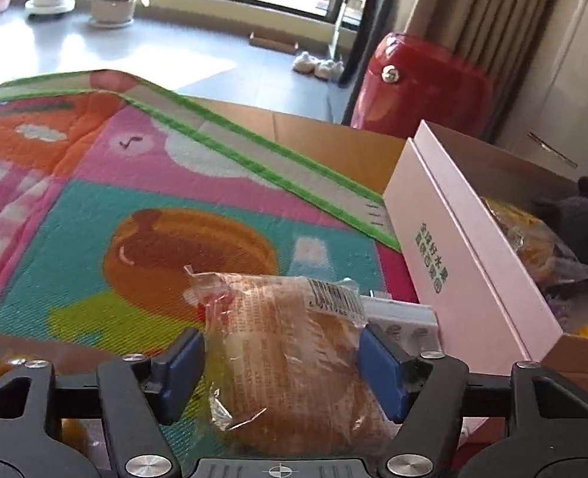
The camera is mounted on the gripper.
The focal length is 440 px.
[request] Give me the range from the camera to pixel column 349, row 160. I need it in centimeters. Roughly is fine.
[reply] 37 centimetres
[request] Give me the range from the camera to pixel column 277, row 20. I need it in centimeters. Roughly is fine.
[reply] 251 centimetres
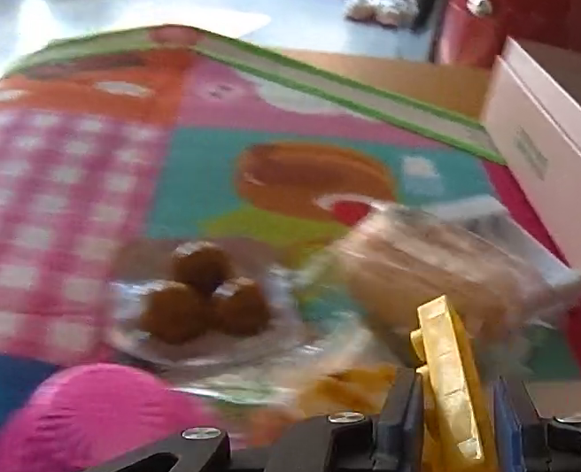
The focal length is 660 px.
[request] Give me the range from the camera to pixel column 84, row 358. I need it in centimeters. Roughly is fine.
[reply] 24 centimetres
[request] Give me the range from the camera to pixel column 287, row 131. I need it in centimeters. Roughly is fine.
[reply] 41 centimetres
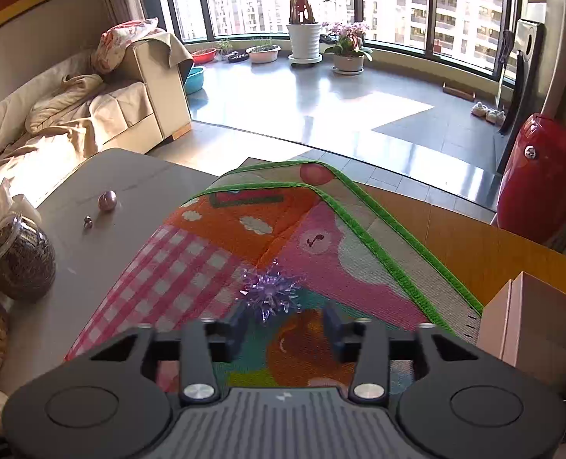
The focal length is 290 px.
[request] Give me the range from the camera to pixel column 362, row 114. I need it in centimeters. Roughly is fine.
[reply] 165 centimetres
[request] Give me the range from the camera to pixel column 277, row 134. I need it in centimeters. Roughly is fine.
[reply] 153 centimetres
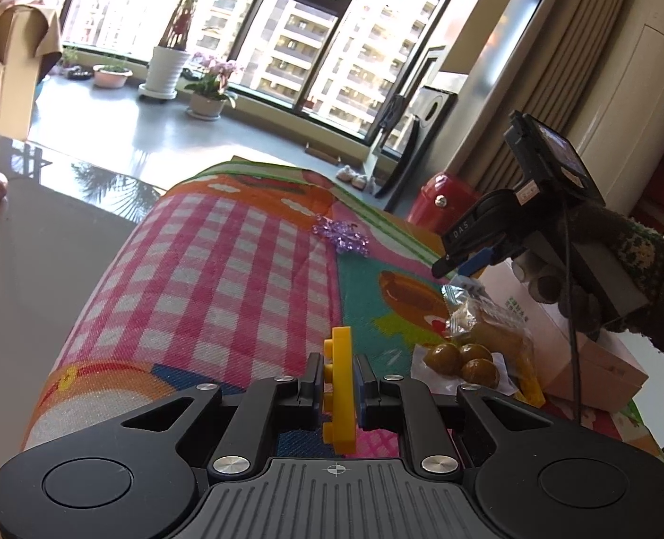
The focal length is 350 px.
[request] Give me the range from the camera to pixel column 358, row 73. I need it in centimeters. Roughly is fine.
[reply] 260 centimetres
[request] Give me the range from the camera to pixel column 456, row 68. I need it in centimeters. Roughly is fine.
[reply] 175 centimetres
